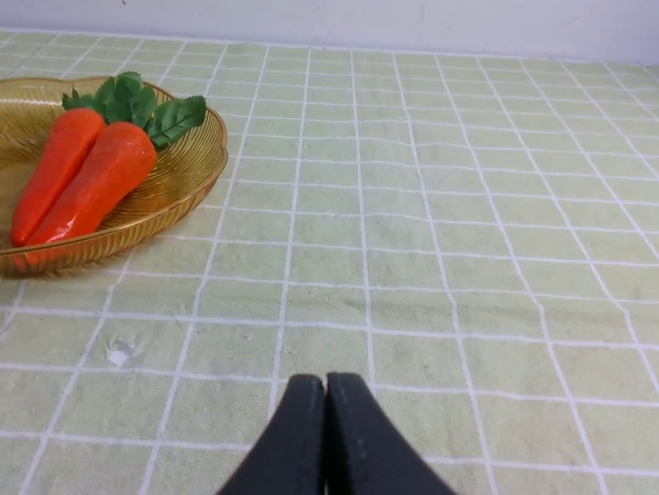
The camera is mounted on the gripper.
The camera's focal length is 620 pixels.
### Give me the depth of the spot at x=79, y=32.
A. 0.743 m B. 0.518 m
A

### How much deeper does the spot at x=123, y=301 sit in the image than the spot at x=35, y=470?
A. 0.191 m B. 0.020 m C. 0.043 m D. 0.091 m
D

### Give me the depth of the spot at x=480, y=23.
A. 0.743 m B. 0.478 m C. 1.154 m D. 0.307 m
A

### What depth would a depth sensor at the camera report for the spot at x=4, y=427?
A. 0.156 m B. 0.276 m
B

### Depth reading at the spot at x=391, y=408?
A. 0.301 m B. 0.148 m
A

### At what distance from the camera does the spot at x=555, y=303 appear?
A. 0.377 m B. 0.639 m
A

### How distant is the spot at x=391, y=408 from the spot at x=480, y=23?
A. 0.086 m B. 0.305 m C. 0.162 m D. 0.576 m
D

